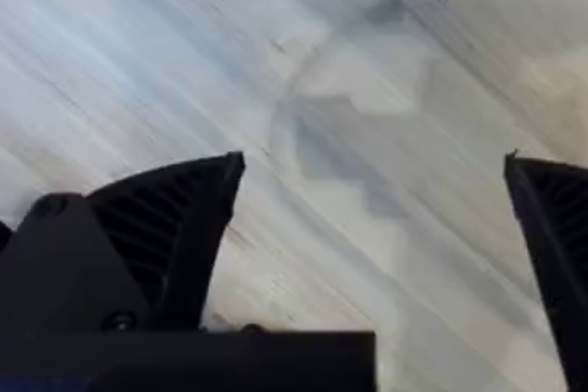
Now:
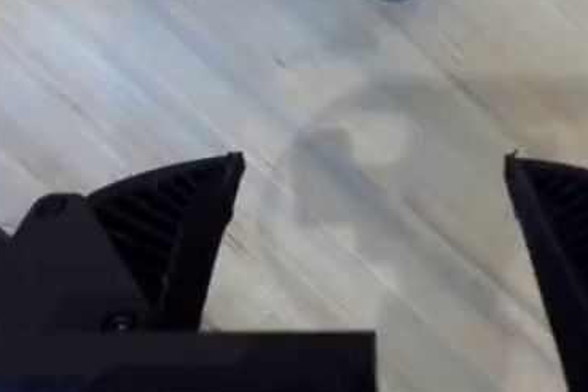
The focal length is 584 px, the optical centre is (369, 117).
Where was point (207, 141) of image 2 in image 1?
[203, 130]
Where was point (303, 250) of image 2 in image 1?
[305, 242]
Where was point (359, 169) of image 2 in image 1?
[362, 160]
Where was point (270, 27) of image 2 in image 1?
[265, 9]
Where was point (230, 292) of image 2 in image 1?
[230, 281]
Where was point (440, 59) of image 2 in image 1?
[450, 43]
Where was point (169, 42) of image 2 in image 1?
[157, 25]
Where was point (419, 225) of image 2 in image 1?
[426, 217]
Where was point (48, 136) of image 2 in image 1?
[36, 124]
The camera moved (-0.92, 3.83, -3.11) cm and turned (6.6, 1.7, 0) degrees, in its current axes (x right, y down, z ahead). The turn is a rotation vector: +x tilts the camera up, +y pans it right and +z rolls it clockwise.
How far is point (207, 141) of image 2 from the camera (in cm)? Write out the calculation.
In image 1: (203, 130)
Lens distortion: small
With the camera's turn undone = (203, 130) rotated by (-6.6, -1.7, 0) degrees = (182, 198)
Shift in y = 198 - 141 = 57 px
Pixels from centre = 198 - 117 = 81 px
Depth = (focal length * move down - pixels from centre * move ahead) / shift = (584 * 3.83 - 81 * (-3.11)) / 57 = (2236.72 - (-251.91)) / 57 = 2488.63 / 57 = 43.7 cm
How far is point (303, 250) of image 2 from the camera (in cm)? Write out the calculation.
In image 1: (305, 242)
Lens distortion: small
With the camera's turn undone = (305, 242) rotated by (-6.6, -1.7, 0) degrees = (285, 315)
Shift in y = 315 - 250 = 65 px
Pixels from centre = 315 - 117 = 198 px
Depth = (focal length * move down - pixels from centre * move ahead) / shift = (584 * 3.83 - 198 * (-3.11)) / 65 = (2236.72 - (-615.78)) / 65 = 2852.5 / 65 = 43.9 cm
